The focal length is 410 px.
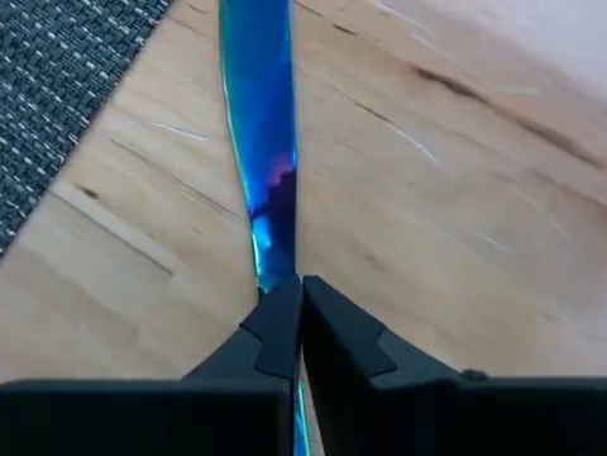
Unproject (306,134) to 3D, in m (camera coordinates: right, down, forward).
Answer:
(0.001, -0.029, 0.128)

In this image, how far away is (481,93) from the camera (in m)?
0.124

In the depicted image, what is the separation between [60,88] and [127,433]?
13.5cm

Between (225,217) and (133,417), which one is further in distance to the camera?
(225,217)

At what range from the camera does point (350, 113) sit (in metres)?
0.126

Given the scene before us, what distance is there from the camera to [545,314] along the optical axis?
126 millimetres

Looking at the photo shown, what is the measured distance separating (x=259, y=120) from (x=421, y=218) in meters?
0.058

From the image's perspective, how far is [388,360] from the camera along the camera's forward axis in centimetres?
6.4

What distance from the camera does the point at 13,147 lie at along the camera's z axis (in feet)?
0.441

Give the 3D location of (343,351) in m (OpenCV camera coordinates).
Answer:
(0.006, 0.020, 0.067)

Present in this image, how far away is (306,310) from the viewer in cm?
8.9

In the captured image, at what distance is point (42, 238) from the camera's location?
0.443 feet

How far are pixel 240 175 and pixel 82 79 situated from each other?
63mm

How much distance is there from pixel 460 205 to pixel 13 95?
152mm

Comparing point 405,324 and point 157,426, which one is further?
point 405,324

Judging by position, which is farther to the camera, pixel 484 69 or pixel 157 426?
pixel 484 69

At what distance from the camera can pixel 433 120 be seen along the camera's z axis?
0.125 meters

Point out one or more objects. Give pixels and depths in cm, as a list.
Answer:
- iridescent blue knife (257, 139): 12.8 cm
